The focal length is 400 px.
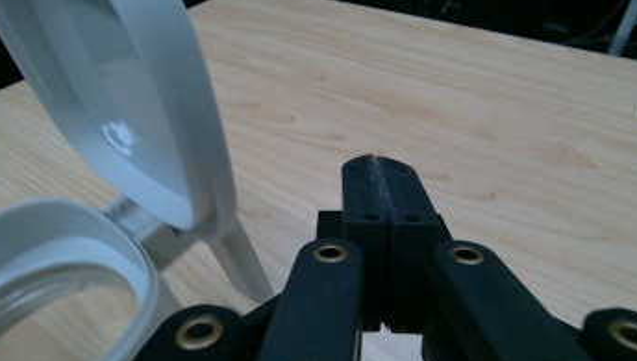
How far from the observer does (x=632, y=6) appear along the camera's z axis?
3.945 feet

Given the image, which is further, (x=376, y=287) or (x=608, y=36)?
(x=608, y=36)

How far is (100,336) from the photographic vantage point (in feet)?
0.702

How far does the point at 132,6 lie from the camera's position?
85 mm

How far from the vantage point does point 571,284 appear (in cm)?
20.5

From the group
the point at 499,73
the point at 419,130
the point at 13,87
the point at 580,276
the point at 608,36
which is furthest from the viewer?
the point at 608,36

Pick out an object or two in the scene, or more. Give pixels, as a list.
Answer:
- raised lid (117, 95)

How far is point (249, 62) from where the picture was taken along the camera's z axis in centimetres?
42.1

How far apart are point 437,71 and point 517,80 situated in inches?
2.81

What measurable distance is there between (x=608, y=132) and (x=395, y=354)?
9.46 inches

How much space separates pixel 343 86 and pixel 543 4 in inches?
50.04

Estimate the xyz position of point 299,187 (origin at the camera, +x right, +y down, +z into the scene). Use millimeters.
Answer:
(-13, 5, 278)

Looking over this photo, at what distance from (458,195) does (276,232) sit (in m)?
0.119

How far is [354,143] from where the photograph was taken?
0.307m

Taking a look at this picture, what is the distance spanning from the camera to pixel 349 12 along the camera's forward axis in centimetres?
49.6

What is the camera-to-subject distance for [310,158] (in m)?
0.300

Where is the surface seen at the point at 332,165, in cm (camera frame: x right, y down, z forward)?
(1.1, -1.1, 29.2)

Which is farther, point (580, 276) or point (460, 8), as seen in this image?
point (460, 8)
